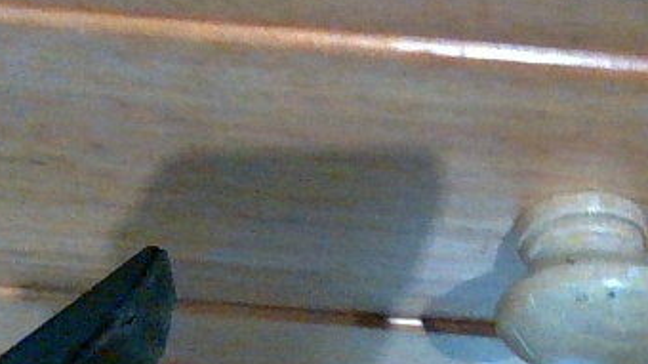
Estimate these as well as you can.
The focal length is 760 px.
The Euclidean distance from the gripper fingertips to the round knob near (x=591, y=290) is 1.8 centimetres.
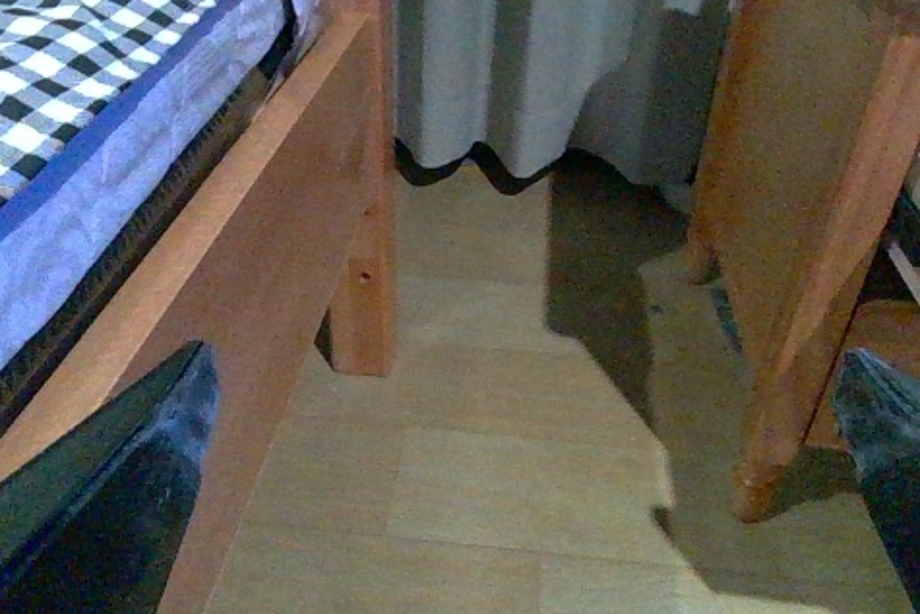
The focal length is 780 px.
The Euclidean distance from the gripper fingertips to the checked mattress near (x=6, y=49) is 24.1 centimetres.
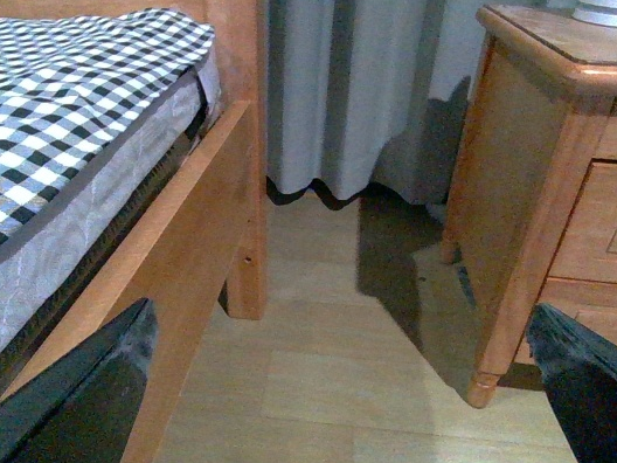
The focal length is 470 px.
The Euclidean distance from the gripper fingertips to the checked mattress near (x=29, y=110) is 26.1 centimetres.
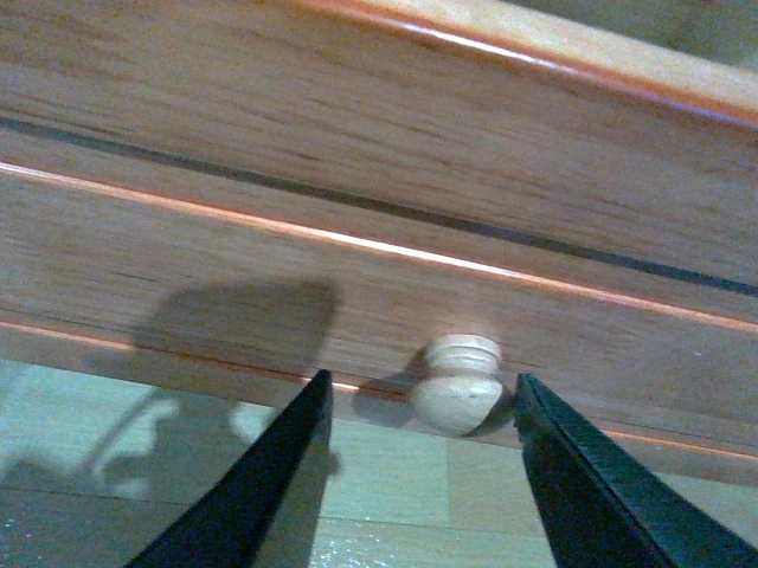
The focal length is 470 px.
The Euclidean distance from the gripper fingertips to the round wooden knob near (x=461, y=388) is 1.3 centimetres.
